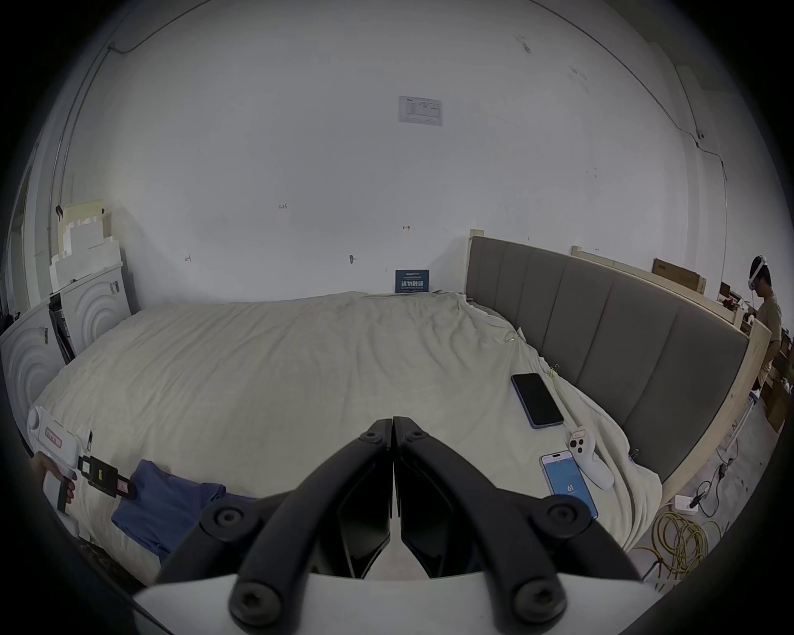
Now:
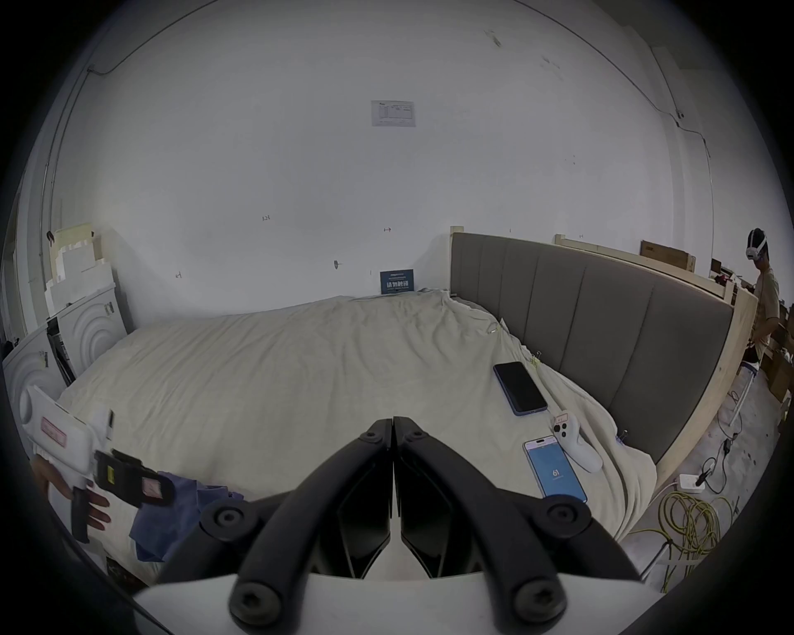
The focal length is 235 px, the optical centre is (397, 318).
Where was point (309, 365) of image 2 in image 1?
[321, 362]
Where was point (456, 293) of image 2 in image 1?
[472, 298]
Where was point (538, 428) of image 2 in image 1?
[554, 443]
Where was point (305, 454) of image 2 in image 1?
[317, 457]
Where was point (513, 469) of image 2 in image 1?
[528, 482]
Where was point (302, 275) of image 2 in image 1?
[316, 268]
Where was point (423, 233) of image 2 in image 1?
[442, 235]
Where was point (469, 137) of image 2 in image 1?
[494, 142]
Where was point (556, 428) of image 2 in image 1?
[572, 443]
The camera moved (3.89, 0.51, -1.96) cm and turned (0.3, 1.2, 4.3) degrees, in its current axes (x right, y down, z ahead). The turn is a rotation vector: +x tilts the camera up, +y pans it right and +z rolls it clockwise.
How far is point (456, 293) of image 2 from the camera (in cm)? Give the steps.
Match in image 1: (472, 298)
Lens distortion: small
With the camera's turn undone = (472, 298) rotated by (-0.3, -1.2, -4.3) degrees = (465, 294)
Disparity in x = 465 − 456 = 9 px, too small to triangulate
Depth ≈ 107.9 cm
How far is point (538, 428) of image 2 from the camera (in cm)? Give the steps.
Match in image 1: (554, 443)
Lens distortion: too large to triangulate
Depth ≈ 36.4 cm
